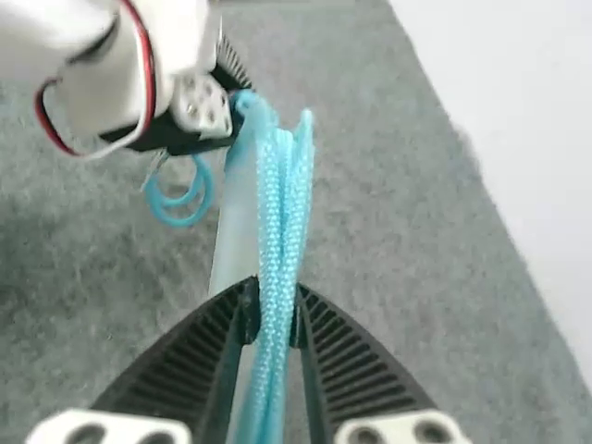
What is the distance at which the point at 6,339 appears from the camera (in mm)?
237

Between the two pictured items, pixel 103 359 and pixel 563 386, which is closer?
pixel 103 359

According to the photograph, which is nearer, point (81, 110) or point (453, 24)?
point (81, 110)

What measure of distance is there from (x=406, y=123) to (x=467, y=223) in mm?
137

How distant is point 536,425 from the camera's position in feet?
1.416

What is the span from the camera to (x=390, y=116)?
0.481 metres

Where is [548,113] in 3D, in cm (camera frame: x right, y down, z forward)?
(26.9, -12.0, 46.2)

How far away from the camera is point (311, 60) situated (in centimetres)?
44.3

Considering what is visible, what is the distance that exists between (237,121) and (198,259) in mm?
135

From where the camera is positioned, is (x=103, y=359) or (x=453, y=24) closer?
(x=103, y=359)

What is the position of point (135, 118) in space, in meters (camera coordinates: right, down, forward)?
(-0.065, -0.040, 0.161)

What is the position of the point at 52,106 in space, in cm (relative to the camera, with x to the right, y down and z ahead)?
(-17.7, -8.1, 29.2)

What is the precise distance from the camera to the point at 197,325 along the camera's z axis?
0.101 m

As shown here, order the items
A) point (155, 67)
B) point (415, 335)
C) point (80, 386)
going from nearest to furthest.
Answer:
point (155, 67) < point (80, 386) < point (415, 335)

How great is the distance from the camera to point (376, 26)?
1.726 feet

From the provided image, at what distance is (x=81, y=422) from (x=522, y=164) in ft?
1.740

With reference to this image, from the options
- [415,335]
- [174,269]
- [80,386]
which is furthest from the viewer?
[415,335]

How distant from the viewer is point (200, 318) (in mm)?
104

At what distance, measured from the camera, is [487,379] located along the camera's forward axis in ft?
1.374

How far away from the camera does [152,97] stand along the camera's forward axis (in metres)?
0.156

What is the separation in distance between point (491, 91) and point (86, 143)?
1.446 ft

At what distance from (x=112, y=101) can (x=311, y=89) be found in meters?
0.296

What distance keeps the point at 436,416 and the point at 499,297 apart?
0.445 m
